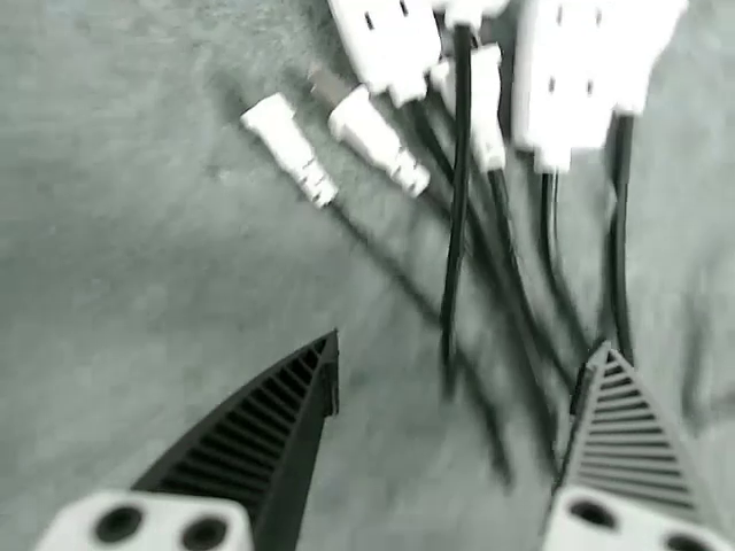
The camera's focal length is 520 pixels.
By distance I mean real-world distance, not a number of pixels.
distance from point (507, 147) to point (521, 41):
3cm
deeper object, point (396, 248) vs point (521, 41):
Point (396, 248)
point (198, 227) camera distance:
19cm
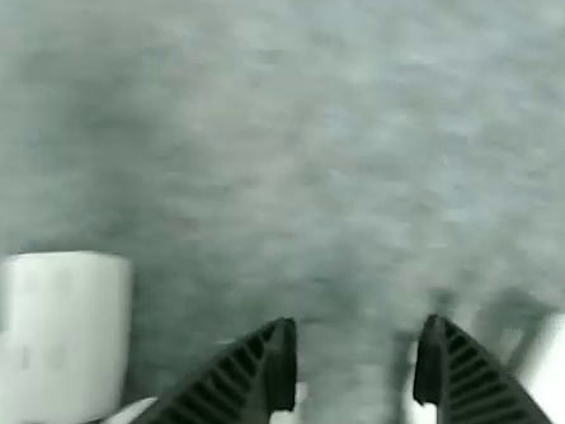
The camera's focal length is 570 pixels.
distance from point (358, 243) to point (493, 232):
4cm
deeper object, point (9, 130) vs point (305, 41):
Point (9, 130)
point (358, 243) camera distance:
16cm
